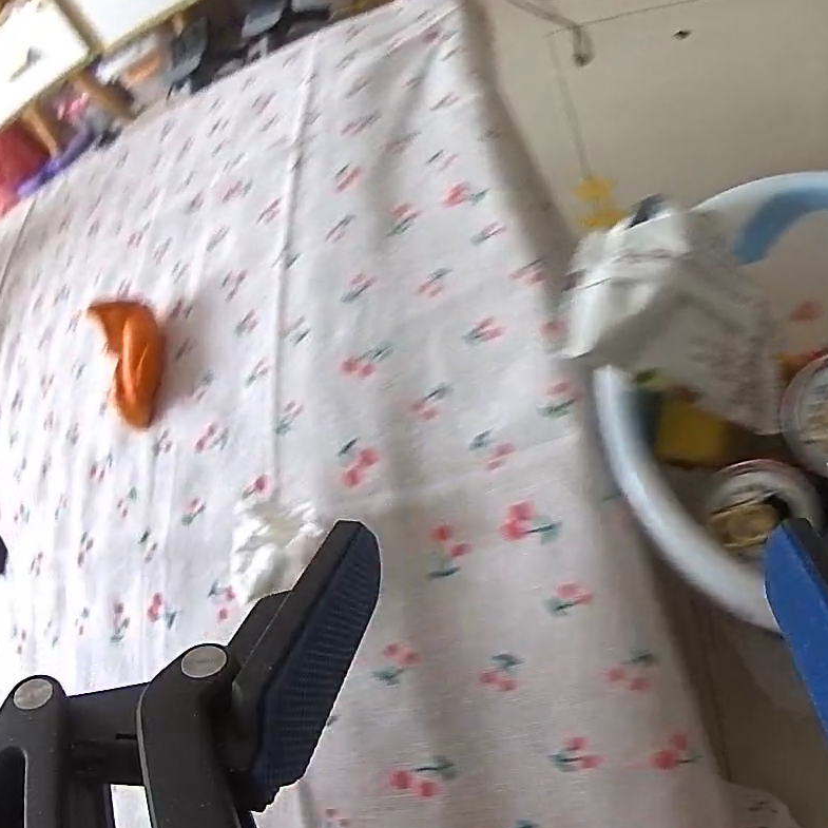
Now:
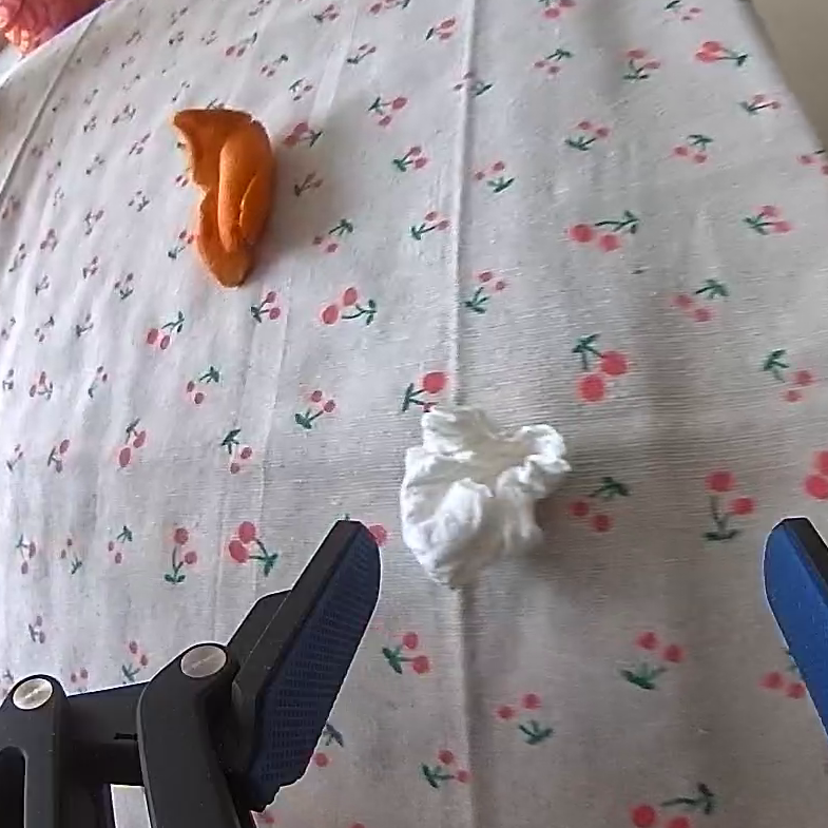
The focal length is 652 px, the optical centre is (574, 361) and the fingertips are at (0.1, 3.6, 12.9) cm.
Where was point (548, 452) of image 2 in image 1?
[309, 523]
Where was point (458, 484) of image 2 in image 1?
[261, 549]
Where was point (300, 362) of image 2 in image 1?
[184, 480]
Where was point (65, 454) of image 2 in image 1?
[42, 562]
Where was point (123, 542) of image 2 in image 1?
[84, 618]
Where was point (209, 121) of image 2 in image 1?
[113, 307]
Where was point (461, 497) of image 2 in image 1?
[261, 557]
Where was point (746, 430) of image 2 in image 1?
[459, 495]
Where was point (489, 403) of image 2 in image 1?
[292, 494]
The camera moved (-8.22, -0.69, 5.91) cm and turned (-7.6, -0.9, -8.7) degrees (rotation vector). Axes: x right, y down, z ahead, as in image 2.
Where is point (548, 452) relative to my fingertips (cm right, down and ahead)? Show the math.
Match in image 1: (309, 523)
Lens distortion: too large to triangulate
Depth by eye ≈ 14.3 cm
Right of the camera = (x − centre x) × depth / focal length = (548 − 574) × 14.3 / 652 = -0.6 cm
Down from the camera = (y − centre y) × depth / focal length = (452 − 361) × 14.3 / 652 = 2.0 cm
From the fingertips = (right, down, depth) − fingertips = (-0.6, 2.0, 14.3) − (0.1, 3.6, 12.9) = (-0.7, -1.6, 1.4) cm
Would closing now pinch that exact spot? no
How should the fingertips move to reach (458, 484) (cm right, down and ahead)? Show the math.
Match in image 1: (261, 549)
Lens distortion: too large to triangulate
Depth by eye ≈ 14.2 cm
Right of the camera = (x − centre x) × depth / focal length = (458 − 574) × 14.2 / 652 = -2.5 cm
Down from the camera = (y − centre y) × depth / focal length = (484 − 361) × 14.2 / 652 = 2.7 cm
From the fingertips = (right, down, depth) − fingertips = (-2.5, 2.7, 14.2) − (0.1, 3.6, 12.9) = (-2.6, -0.9, 1.3) cm
Would closing now pinch that exact spot? maybe
